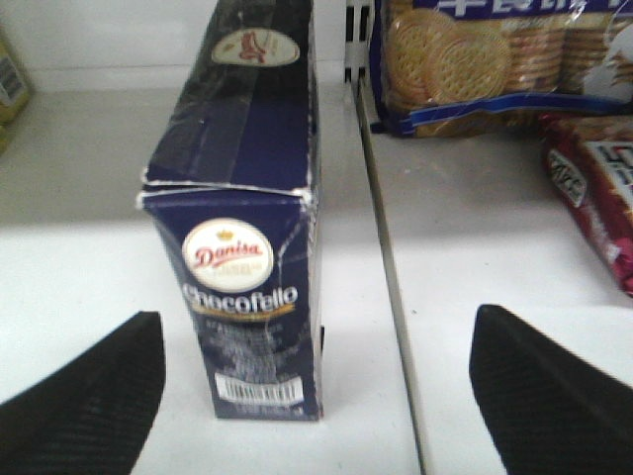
Can you measure the shelf divider seen at (390, 268) to the red packet seen at (593, 198) (millimetres)? Leave out the unit. -> 106
I'd like to know the distance between the biscuit pack seen at (475, 59) and the cookies seen at (248, 298). [millimetres] Leave out the unit. -> 234
From where this photo was taken, how far away is the shelf divider seen at (390, 268) (millimetres)? Leave out the unit. -> 263
Determine the distance from the spot at (226, 298) to the spot at (229, 374). [millimetres] Leave out the unit. -> 46
How far is the spot at (135, 65) from the spot at (442, 449) (millimetres)? Leave out the unit. -> 369
